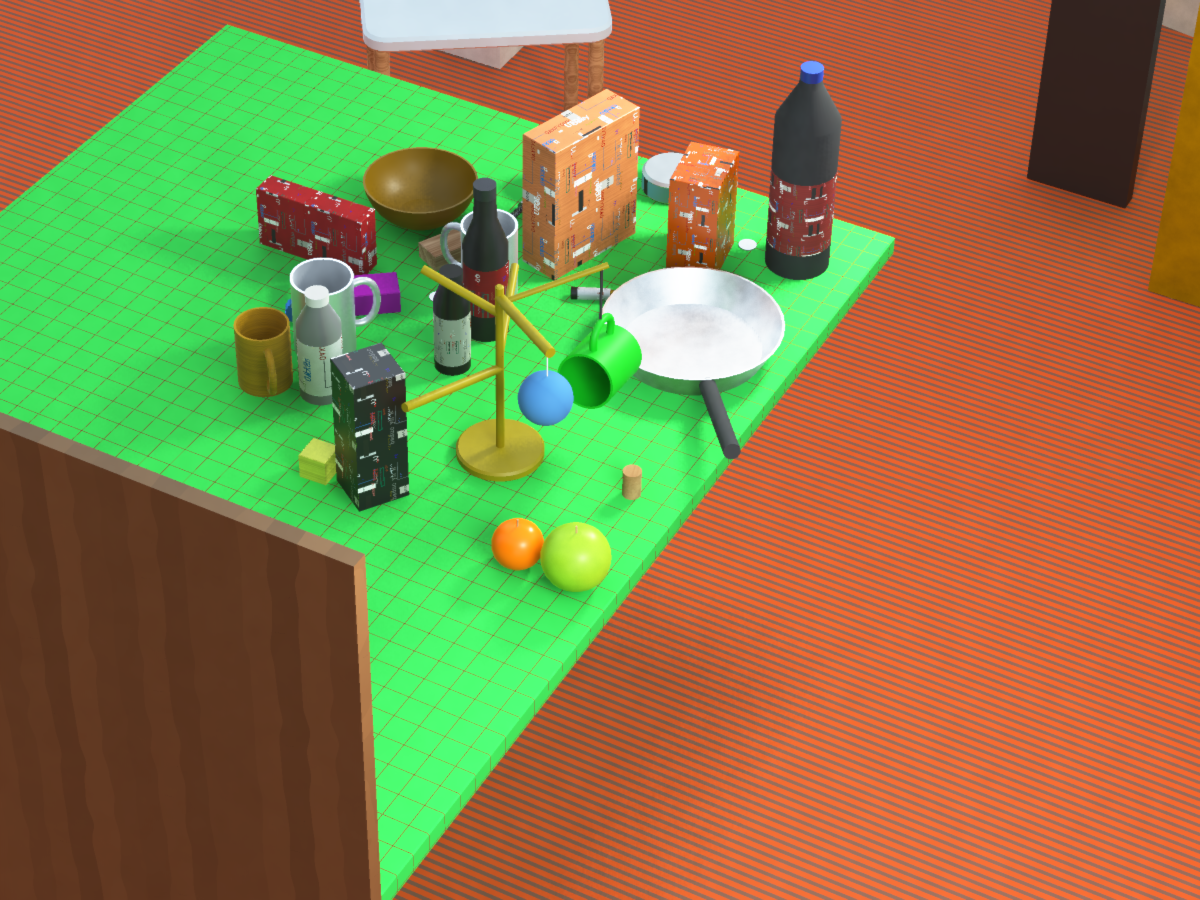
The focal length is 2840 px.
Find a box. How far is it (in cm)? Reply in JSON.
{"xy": [370, 426], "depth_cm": 339.4}
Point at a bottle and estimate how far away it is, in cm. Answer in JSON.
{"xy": [803, 179], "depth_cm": 373.8}
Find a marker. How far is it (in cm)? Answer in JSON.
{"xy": [589, 293], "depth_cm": 379.1}
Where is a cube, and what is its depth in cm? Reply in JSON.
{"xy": [318, 461], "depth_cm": 348.6}
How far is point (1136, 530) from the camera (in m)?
4.703
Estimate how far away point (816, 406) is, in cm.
493.2
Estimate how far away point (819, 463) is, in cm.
481.7
